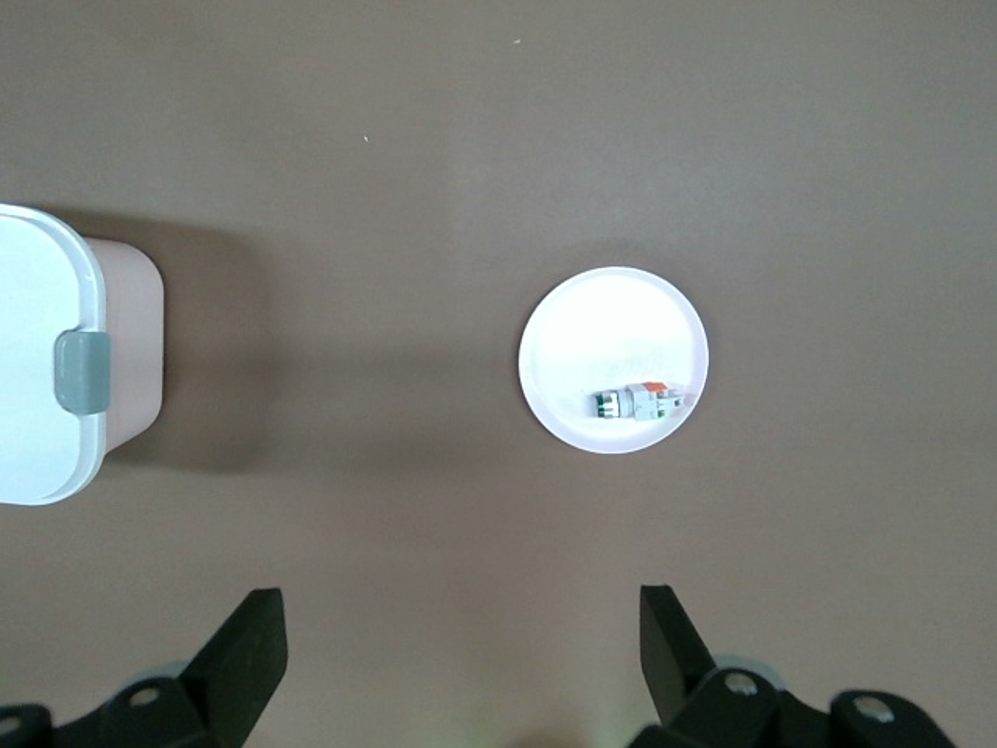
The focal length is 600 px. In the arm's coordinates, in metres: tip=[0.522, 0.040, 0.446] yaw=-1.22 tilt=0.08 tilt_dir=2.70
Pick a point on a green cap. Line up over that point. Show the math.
Green cap: at (639, 404)
Spot straight below the gripper: (511, 359)
Offset right in the picture ≈ 0.124 m
Offset up in the picture ≈ -0.038 m
Picture right, in the arm's axes = (cos(yaw), sin(yaw)) = (cos(-1.22), sin(-1.22)) = (0.344, -0.939)
Picture up, in the arm's axes = (-sin(yaw), cos(yaw)) = (0.939, 0.344)
Move = offset right × picture right + offset up × picture up = 0.124 × (0.344, -0.939) + (-0.038) × (0.939, 0.344) = (0.007, -0.130) m
New position = tip + move = (0.522, 0.040) + (0.007, -0.130) = (0.529, -0.090) m
Distance to move = √(0.007² + (-0.130)²) = 0.130 m
Already lined up (within 0.02 m)? 0.130 ≥ 0.02, so no
